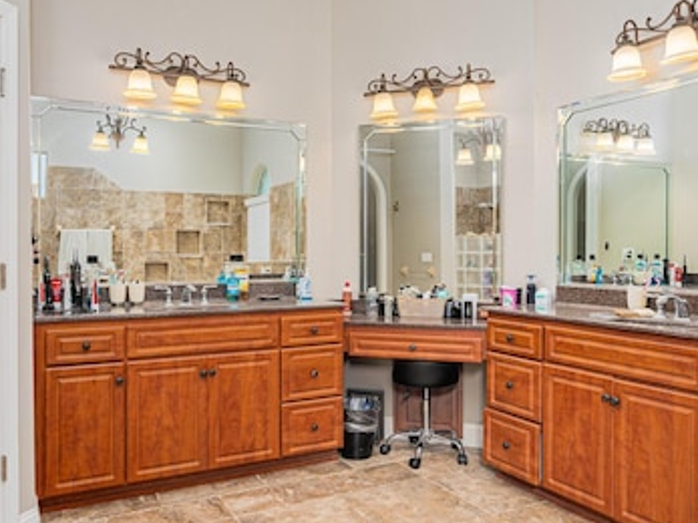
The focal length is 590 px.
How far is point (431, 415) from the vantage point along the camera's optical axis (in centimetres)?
382

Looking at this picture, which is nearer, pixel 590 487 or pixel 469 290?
pixel 590 487

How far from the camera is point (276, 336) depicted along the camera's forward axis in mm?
3226

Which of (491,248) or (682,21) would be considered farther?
(491,248)

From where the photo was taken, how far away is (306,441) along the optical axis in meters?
3.31

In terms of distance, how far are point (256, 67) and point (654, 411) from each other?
2.93 m

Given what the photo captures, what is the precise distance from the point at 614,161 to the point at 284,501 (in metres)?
2.51

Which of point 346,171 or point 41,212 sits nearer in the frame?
point 41,212

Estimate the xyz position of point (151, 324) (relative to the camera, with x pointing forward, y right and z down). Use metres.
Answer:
(2.88, -0.97, 0.31)

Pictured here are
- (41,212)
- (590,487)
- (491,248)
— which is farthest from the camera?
(491,248)

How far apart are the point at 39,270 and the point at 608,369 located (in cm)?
284

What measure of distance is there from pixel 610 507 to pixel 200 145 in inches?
115

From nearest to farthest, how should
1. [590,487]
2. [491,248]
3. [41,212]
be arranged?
[590,487] → [41,212] → [491,248]

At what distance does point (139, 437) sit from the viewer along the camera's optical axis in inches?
112

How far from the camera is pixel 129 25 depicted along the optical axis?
11.1 feet

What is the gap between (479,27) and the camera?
3.75 meters

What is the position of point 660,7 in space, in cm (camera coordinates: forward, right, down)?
(298, 154, -126)

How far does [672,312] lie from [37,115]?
3467 millimetres

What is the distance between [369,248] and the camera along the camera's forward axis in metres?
3.96

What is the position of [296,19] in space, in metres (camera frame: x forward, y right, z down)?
(3.89, -0.35, -1.59)

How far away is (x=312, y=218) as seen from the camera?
392 centimetres

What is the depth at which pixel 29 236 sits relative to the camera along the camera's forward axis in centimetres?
244

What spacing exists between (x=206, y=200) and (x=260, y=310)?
36.0 inches
